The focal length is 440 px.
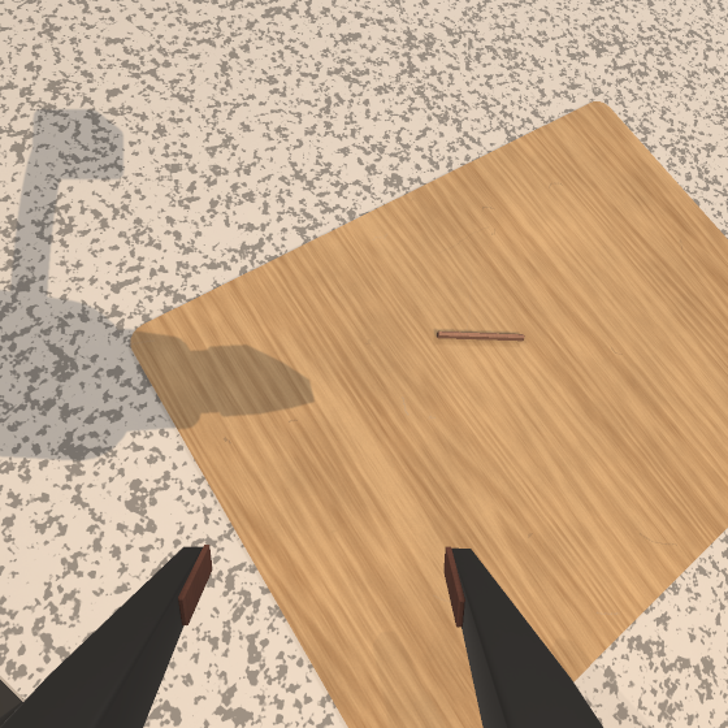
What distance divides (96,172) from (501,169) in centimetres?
24.9

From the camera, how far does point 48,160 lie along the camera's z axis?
253 mm

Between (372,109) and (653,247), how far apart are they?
0.208m

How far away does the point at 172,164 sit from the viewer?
264 millimetres

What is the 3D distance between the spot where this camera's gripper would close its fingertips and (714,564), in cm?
23.4

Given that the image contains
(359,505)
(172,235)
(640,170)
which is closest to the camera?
(359,505)

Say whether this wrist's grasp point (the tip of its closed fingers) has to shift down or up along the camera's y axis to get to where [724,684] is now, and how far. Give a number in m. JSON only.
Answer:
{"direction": "down", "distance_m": 0.104}

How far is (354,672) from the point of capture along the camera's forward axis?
20.0 cm

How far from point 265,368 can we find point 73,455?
3.87 inches

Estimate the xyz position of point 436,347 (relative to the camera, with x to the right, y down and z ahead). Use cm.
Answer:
(4.1, -0.9, 25.2)

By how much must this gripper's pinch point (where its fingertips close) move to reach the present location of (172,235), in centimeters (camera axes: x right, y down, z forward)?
(-9.8, -12.8, 12.1)

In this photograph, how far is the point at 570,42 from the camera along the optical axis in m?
0.344

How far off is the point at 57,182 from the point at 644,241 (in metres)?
0.362

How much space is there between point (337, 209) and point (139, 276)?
0.390 feet

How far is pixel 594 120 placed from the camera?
32.2 cm

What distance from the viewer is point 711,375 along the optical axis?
27.3 centimetres

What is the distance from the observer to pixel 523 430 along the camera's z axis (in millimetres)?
245

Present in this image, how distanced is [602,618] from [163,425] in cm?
23.9

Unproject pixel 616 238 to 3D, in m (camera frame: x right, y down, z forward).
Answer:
(0.167, -0.083, 0.293)

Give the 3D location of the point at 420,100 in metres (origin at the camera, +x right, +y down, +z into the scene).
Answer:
(0.039, -0.181, 0.305)

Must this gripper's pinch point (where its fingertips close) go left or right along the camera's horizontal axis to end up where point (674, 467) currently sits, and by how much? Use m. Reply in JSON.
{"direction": "right", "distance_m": 0.186}

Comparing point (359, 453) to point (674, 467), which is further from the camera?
point (674, 467)

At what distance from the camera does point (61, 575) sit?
196 millimetres

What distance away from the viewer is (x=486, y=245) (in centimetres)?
27.7

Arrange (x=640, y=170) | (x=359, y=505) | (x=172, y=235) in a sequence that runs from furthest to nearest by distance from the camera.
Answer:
(x=640, y=170) > (x=172, y=235) > (x=359, y=505)

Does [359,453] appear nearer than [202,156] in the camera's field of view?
Yes
